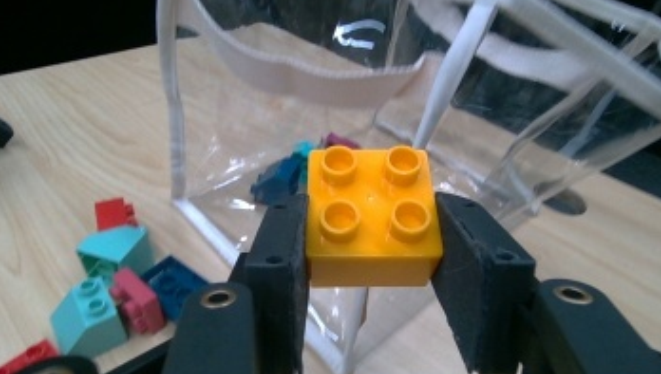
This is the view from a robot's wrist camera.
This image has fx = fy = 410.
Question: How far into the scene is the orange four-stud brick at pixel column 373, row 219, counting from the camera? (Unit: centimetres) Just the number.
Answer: 10.2

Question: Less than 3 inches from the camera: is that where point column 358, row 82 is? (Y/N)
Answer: N

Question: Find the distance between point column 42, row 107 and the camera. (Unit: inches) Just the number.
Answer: 17.4

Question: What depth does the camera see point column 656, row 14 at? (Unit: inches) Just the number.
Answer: 58.9

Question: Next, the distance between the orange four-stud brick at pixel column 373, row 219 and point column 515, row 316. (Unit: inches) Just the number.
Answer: 1.6

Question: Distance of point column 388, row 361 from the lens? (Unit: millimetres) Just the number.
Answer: 249

